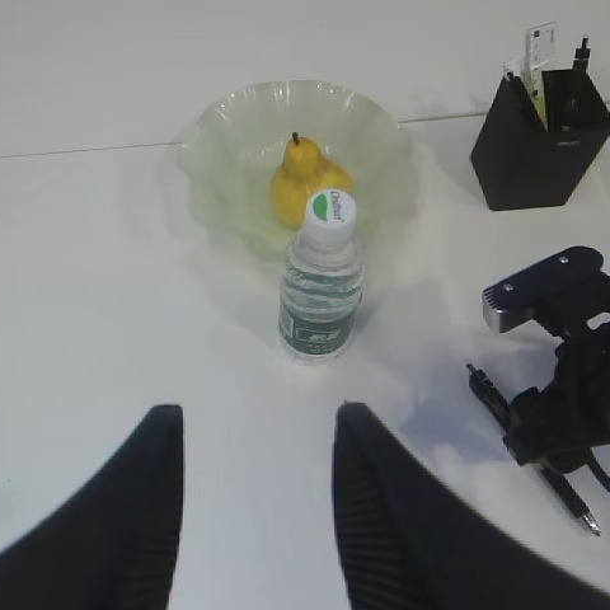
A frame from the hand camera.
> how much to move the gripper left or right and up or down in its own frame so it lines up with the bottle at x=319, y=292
right by 0.045 m; down by 0.083 m
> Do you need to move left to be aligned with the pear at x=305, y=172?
no
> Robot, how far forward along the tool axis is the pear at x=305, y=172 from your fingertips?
0.430 m
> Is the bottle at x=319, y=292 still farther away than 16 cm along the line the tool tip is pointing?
yes
